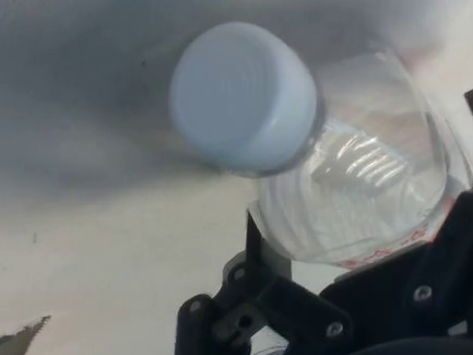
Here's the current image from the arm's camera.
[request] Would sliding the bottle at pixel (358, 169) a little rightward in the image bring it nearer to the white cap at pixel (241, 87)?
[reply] No.
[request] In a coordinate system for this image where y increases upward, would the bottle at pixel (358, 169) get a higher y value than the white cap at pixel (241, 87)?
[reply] No.
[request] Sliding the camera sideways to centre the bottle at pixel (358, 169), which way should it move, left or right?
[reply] Right.
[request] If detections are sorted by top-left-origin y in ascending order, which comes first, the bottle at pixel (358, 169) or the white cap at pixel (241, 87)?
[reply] The white cap.
